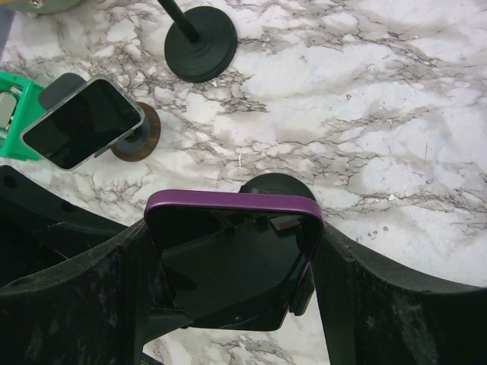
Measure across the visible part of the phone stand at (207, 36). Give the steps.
Real span ~ 10.7 cm
Edges: (165, 43), (236, 33)
Span in the image = sqrt((236 - 165)**2 + (43 - 33)**2) = 72 px
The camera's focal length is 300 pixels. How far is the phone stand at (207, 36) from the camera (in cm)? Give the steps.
Depth = focal length * real span / span in the image = 300 * 10.7 / 72 = 44.6 cm
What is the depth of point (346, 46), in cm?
37.8
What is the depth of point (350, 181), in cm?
36.2
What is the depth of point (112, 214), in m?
0.46
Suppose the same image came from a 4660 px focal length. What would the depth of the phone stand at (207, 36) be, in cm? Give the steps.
Depth = focal length * real span / span in the image = 4660 * 10.7 / 72 = 692.5 cm
